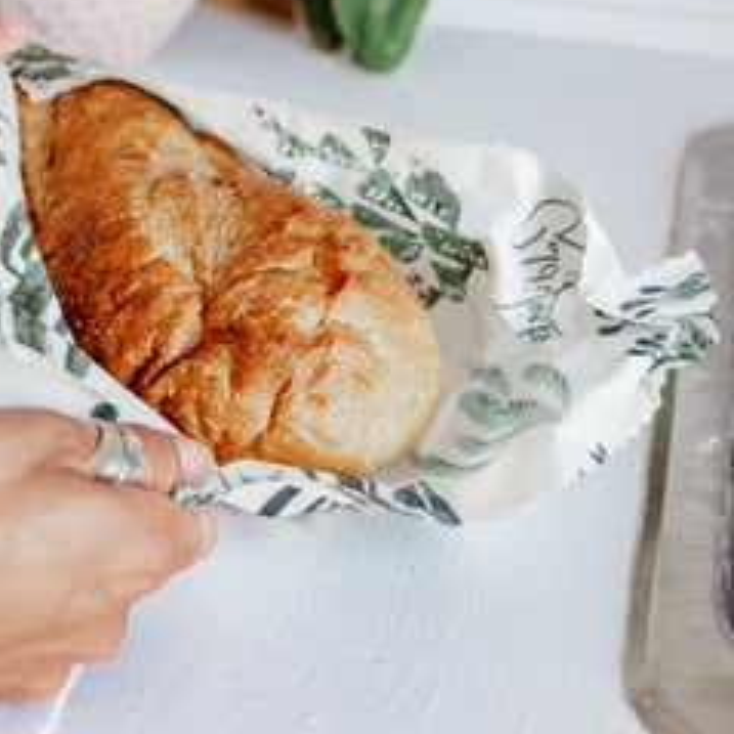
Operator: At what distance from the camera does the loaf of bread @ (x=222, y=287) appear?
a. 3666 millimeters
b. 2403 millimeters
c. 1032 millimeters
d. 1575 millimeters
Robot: c. 1032 millimeters
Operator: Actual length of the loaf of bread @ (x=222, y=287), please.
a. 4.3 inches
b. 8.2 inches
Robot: b. 8.2 inches
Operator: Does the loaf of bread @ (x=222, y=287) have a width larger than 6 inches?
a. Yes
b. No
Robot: b. No
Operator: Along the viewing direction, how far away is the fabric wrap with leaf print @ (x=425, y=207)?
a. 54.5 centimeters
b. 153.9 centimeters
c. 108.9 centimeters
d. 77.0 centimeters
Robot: c. 108.9 centimeters
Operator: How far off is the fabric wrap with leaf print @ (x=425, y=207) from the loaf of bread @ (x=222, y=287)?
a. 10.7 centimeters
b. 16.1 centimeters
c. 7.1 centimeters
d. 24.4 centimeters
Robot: a. 10.7 centimeters
